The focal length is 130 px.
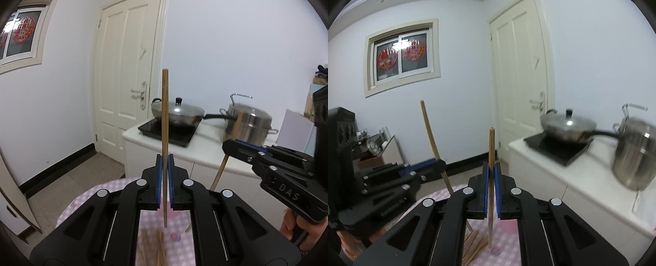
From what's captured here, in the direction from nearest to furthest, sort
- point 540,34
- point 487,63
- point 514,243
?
point 514,243 < point 540,34 < point 487,63

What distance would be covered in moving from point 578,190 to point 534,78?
0.940m

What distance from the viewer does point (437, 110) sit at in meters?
1.449

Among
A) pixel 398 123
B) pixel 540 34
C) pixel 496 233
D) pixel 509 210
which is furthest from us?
pixel 398 123

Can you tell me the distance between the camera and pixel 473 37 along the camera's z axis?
134.6 centimetres

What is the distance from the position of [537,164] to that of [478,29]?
1769 millimetres

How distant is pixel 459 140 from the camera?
1687mm

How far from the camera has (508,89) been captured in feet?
4.564

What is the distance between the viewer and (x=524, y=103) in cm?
121.5

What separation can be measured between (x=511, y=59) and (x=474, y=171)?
1.458 meters

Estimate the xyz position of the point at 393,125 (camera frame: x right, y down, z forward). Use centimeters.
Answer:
(-118.7, -8.6, 122.8)

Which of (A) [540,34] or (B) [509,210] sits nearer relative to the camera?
(B) [509,210]

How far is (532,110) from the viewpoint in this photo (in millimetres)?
1138

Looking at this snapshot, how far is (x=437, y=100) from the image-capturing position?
1415 mm

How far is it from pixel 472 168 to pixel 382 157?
121.8 cm

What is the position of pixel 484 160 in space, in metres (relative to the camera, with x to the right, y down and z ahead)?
(-0.106, 0.411, 1.920)

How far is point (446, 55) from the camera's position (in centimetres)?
129.1

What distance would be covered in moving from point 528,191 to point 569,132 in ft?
1.183

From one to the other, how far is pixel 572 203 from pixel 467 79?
159.0cm

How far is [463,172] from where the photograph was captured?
168.3 cm

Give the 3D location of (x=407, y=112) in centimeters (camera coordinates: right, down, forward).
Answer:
(-98.8, -25.1, 128.1)

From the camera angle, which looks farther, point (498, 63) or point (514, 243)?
point (498, 63)

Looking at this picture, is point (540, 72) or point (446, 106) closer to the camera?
point (540, 72)
